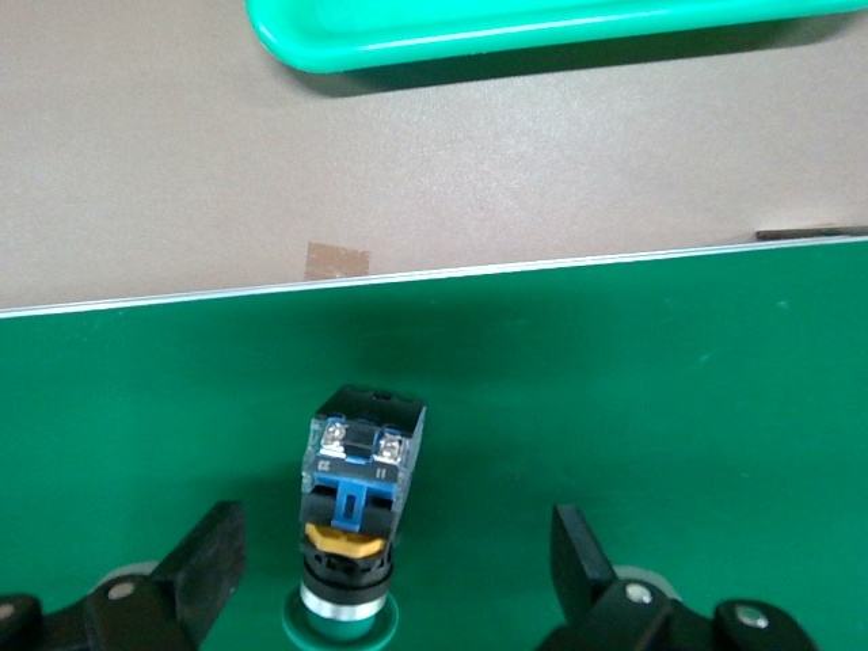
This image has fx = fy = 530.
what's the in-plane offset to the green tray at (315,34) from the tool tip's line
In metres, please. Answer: 0.038 m to the left, 0.172 m up
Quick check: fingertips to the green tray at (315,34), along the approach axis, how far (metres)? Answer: 0.068 m
